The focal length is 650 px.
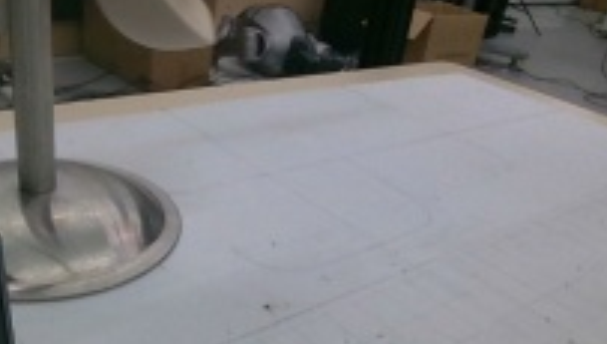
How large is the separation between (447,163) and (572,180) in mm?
99

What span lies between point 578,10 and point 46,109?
17.600 ft

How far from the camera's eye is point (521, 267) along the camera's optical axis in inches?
14.85

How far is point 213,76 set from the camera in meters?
2.63

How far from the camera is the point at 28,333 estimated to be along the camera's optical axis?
0.843ft

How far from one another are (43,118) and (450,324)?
22.1cm

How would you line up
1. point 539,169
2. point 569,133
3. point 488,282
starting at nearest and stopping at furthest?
point 488,282 → point 539,169 → point 569,133

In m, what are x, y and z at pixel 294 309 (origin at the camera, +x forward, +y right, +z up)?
(0.302, -0.005, -0.065)

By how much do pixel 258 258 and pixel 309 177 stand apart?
0.12 meters

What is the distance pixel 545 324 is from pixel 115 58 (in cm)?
243.6

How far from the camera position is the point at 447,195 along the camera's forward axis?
0.45 m

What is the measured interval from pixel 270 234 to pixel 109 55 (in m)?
2.39

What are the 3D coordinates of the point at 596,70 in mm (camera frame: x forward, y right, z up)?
(3899, 1669, 573)

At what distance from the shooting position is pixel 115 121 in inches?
19.04

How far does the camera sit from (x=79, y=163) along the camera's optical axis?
385mm

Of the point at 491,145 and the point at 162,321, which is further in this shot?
the point at 491,145

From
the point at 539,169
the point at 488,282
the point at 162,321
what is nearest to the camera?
the point at 162,321

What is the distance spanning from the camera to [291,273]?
331 millimetres

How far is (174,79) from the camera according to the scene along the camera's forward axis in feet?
8.19

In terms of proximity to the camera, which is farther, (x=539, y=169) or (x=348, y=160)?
(x=539, y=169)

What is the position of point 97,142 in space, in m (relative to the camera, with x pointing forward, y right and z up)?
(0.444, -0.143, 0.021)

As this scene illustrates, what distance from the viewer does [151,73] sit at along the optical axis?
2.43 meters

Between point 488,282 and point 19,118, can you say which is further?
point 488,282
